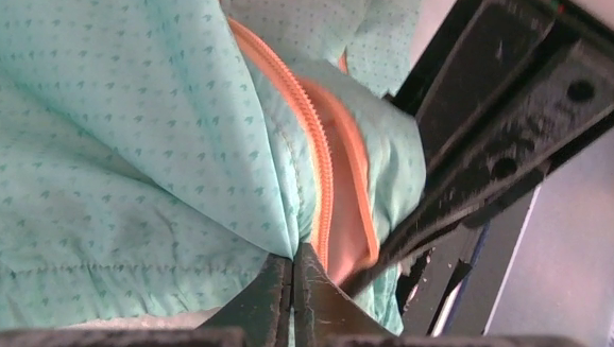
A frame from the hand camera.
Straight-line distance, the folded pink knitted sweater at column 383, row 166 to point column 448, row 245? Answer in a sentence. No folded pink knitted sweater in view, so I can't say.
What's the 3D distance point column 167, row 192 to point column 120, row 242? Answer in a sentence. That's roughly 2.5 cm.
